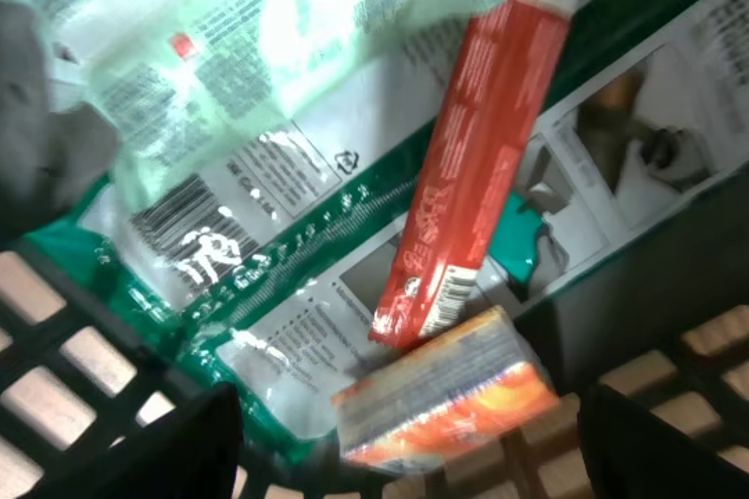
If the gripper needs to retreat from the pale green plastic packet at x=207, y=68, does it go right or left from the camera's viewpoint? right
Is the pale green plastic packet at x=207, y=68 closer to the image's left edge than to its right edge? yes
